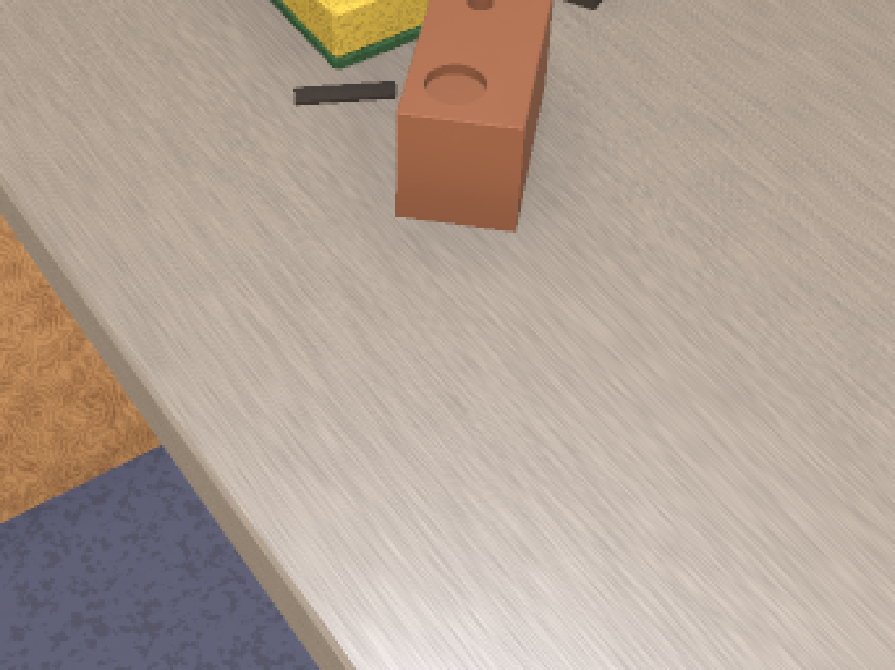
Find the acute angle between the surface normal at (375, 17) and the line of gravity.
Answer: About 89°
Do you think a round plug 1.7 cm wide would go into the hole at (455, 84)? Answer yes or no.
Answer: Yes
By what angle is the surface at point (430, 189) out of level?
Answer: About 90°
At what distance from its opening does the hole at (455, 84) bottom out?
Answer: About 0.4 cm
